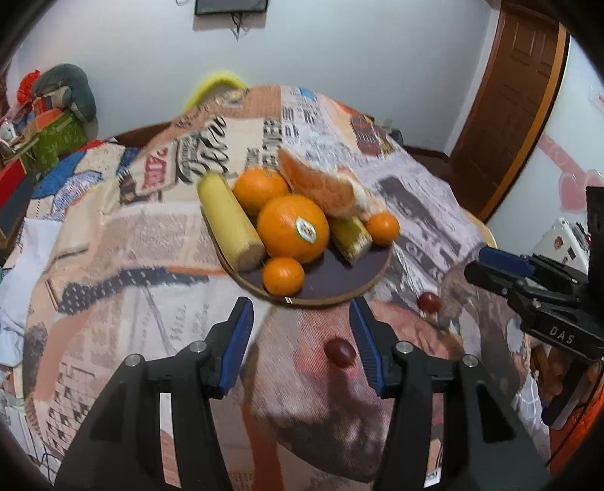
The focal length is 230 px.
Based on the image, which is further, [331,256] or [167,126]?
[167,126]

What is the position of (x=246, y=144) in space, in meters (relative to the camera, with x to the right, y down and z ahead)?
(-0.113, -0.200, 0.426)

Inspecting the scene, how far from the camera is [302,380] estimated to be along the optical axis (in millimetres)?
150

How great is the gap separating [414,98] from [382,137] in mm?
1473

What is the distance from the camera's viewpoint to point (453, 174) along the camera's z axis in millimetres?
1878

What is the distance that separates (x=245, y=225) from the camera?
0.193 m

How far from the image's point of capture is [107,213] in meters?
0.236

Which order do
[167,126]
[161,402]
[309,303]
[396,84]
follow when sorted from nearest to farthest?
[161,402] → [309,303] → [167,126] → [396,84]

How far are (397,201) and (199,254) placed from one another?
0.275 metres

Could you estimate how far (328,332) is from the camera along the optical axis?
181mm

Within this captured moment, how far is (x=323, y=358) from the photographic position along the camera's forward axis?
0.164m

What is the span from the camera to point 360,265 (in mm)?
232

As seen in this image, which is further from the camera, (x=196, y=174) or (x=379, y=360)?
(x=196, y=174)

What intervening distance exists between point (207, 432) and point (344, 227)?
0.681 ft

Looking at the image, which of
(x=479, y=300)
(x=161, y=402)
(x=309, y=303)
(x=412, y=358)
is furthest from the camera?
(x=479, y=300)

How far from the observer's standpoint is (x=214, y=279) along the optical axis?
7.74 inches

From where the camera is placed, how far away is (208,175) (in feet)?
0.721

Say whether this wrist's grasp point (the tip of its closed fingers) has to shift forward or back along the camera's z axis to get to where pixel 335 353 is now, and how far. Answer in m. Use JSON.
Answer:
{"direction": "forward", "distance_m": 0.030}

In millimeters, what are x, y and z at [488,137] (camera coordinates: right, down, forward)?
(1632, -938, 1387)

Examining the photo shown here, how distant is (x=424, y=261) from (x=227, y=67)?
4.717 feet

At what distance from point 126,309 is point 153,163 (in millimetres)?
257

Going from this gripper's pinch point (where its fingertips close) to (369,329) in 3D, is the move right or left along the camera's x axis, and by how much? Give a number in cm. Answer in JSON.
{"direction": "right", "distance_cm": 2.8}

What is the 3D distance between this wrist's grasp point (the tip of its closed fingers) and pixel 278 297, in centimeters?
6.0

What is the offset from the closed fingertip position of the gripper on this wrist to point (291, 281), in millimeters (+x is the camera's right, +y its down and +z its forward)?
(-9, -5, 51)

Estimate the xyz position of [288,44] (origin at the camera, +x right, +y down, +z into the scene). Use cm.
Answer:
(-8.4, -118.6, 100.2)

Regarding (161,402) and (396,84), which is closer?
(161,402)

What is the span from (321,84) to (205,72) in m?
0.743
